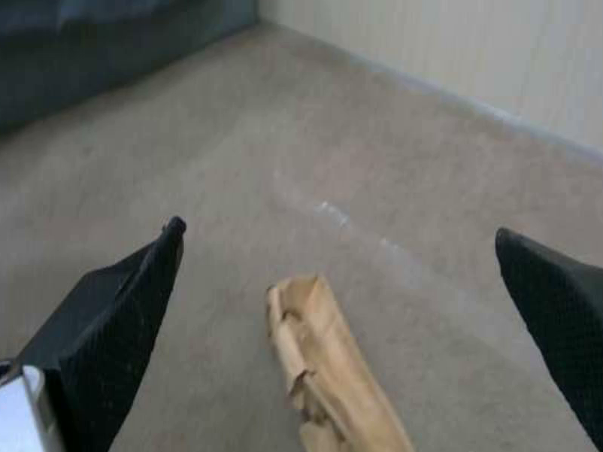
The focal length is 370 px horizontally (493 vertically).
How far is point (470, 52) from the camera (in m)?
0.702
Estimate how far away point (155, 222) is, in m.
0.463
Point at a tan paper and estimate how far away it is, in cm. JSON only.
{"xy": [355, 437], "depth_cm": 25.7}
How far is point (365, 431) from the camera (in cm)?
25.6
